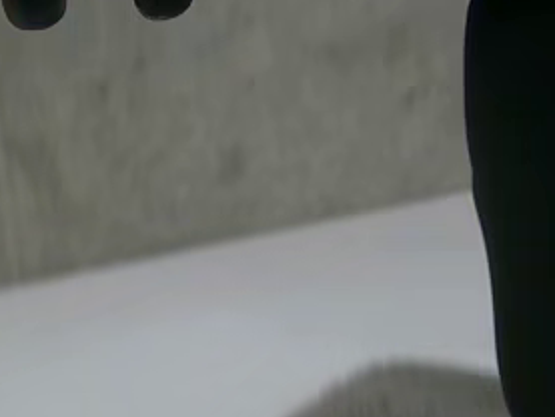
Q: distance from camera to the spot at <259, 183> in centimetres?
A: Close to 74.6 centimeters.
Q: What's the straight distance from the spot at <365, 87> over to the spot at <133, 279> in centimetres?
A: Roughly 30.4 centimeters.
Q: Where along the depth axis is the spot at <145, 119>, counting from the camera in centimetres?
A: 68.3 centimeters, roughly.
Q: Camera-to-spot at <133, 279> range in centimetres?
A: Around 63.8 centimeters.
